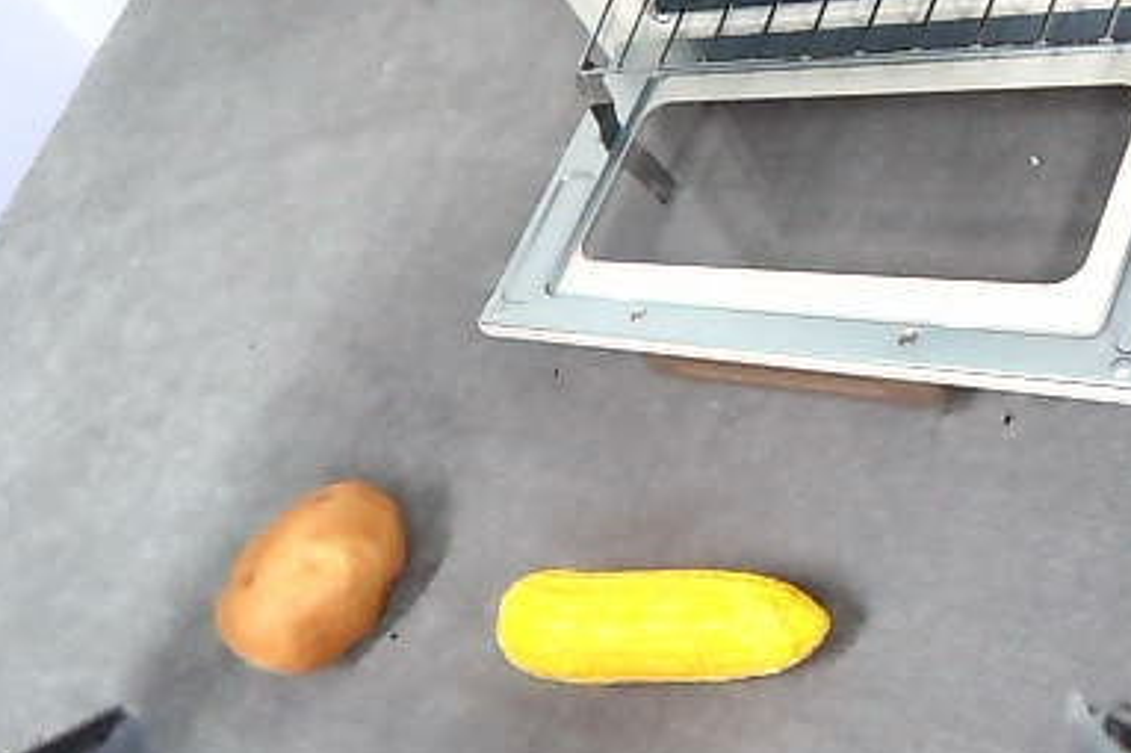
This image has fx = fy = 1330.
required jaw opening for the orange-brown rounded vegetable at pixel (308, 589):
6.1 cm.
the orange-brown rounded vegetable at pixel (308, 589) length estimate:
9.3 cm.
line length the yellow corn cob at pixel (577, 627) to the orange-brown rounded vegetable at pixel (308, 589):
13.5 cm.
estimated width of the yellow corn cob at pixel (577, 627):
4.0 cm.
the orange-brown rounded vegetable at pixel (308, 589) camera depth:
56.0 cm.
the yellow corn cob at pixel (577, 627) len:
12.8 cm.
